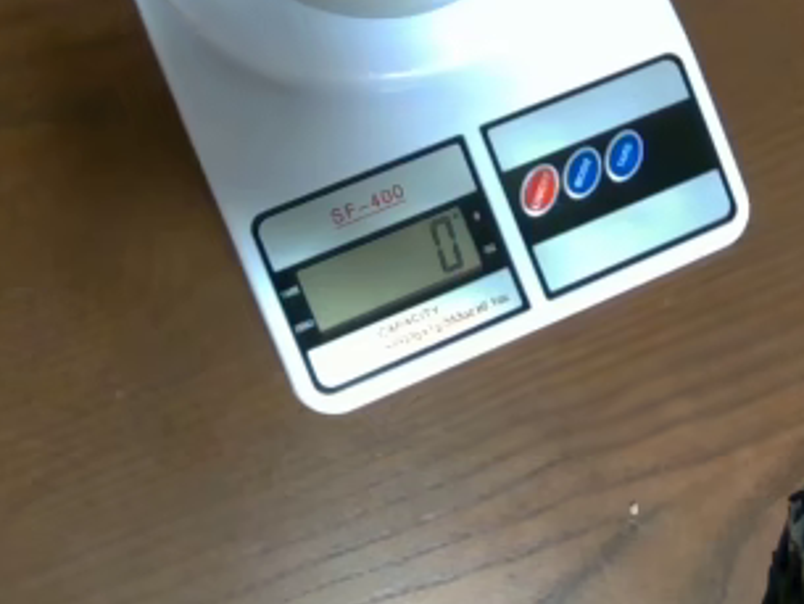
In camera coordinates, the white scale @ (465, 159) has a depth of 10 in.
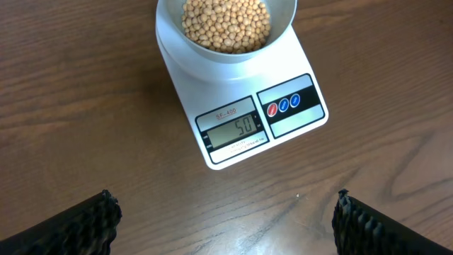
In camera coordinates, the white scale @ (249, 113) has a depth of 10 in.
